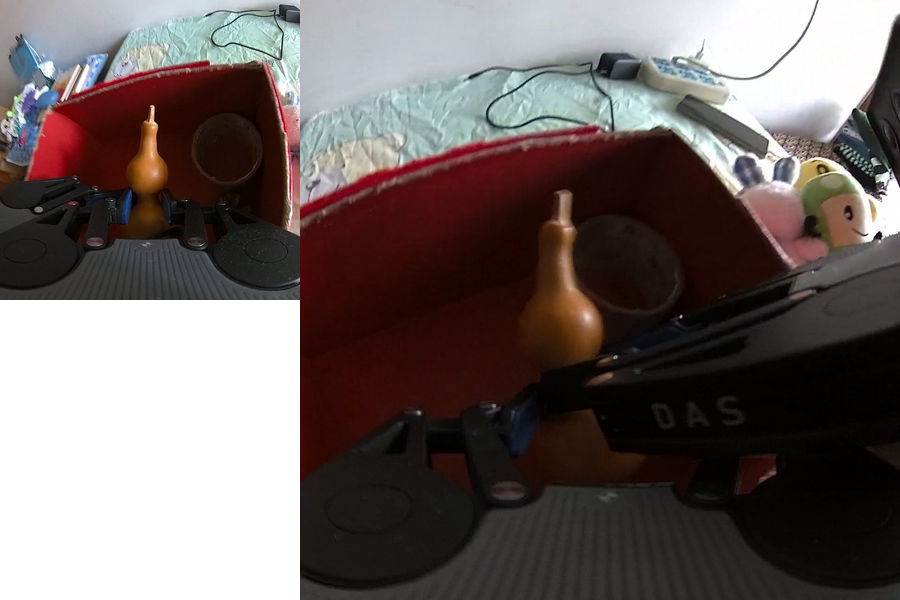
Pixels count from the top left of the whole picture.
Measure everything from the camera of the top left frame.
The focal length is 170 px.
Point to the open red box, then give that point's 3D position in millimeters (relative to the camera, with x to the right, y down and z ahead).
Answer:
(105, 129), at (-79, -36, 297)

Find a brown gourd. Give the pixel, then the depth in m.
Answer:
(147,170), 0.129 m

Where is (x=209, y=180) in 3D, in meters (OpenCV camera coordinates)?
(0.063, 0.033, 0.173)

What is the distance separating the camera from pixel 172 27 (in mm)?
402

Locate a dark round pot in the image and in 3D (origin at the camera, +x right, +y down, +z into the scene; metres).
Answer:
[227, 157], at (0.105, 0.010, 0.216)

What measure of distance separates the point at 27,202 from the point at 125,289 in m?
0.120

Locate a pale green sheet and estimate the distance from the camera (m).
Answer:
(192, 39), 0.346 m

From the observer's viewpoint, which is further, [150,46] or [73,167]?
[150,46]

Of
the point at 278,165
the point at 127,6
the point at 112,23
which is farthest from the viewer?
the point at 112,23

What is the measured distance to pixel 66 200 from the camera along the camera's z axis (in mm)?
129

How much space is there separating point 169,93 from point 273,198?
0.472 feet

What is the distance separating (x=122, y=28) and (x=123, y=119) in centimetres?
44.8

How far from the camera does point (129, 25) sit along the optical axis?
0.473 meters

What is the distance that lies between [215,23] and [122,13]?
29.7 centimetres

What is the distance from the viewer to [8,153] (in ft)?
2.213

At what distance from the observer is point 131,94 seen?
0.191 m

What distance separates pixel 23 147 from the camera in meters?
0.572

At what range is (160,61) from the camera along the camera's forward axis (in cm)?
36.0

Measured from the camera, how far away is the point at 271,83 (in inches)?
3.99

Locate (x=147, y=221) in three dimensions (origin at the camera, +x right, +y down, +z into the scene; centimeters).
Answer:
(-0.1, 5.4, 12.2)

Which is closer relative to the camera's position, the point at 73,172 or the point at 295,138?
the point at 295,138
